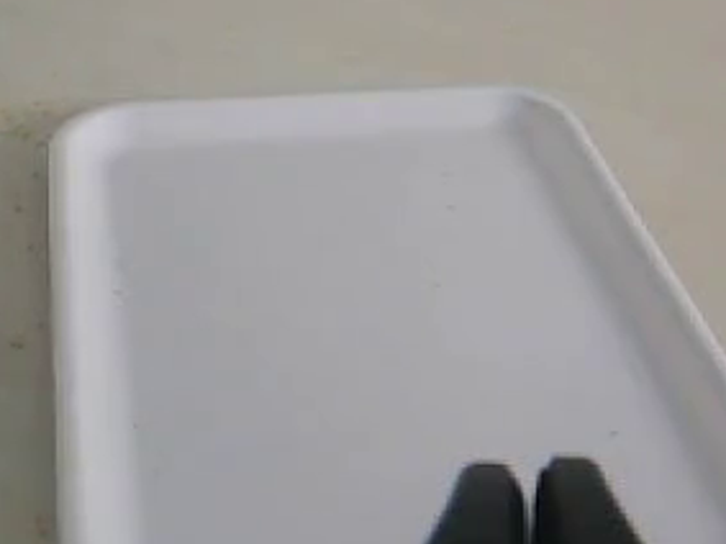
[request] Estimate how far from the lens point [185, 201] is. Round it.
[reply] 46 cm.
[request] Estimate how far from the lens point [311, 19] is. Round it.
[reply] 57 cm.
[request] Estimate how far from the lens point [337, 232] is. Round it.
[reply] 45 cm.
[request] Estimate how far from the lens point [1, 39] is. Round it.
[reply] 54 cm.
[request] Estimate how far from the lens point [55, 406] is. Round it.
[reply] 38 cm.
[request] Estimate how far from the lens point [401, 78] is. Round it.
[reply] 54 cm.
